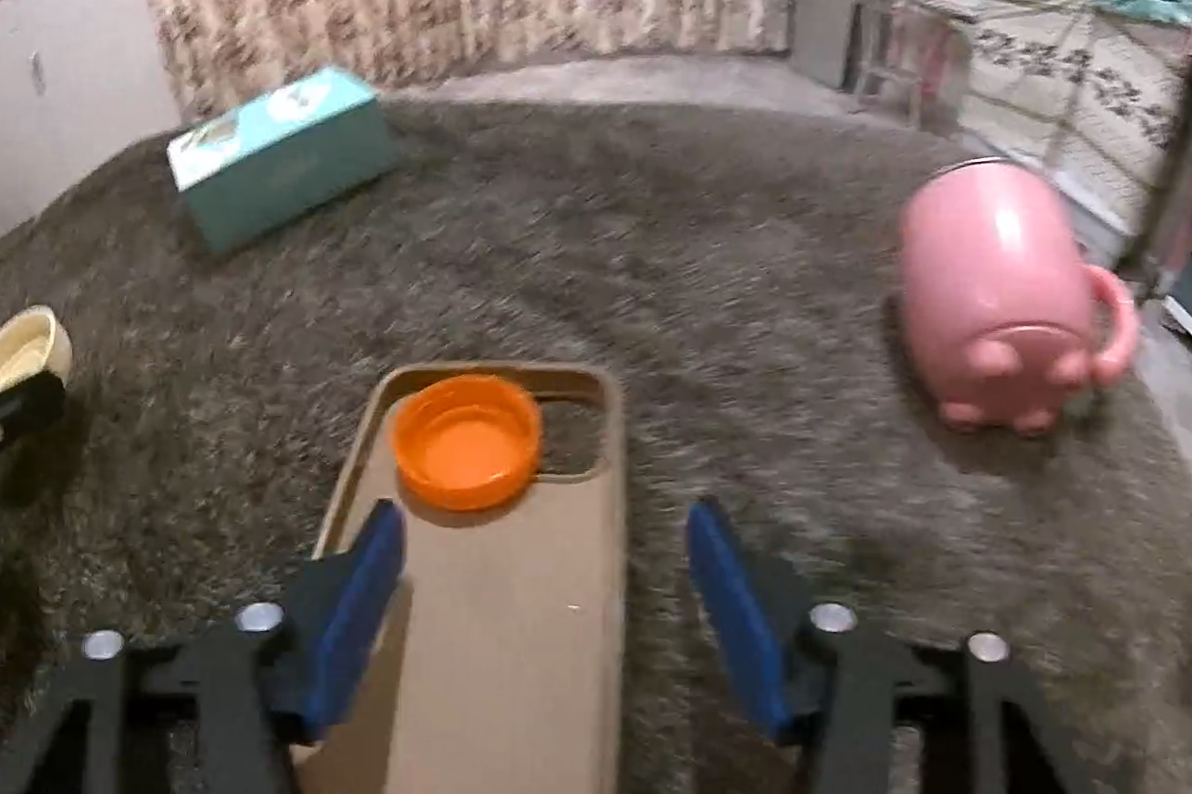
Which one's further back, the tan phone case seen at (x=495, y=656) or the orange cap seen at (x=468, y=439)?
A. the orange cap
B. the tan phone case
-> A.
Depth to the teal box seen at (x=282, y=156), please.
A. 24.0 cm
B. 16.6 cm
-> A.
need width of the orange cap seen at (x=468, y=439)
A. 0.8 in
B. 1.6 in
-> B.
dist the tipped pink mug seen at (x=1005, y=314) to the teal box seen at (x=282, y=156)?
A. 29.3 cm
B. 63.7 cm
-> A.
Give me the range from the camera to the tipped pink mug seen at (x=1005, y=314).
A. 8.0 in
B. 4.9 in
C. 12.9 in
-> B.
